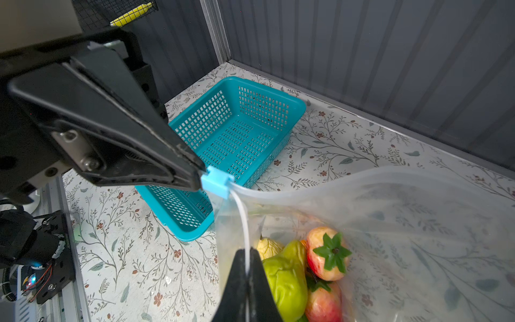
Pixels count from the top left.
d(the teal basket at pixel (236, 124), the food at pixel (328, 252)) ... 40cm
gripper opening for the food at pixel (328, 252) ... 5cm
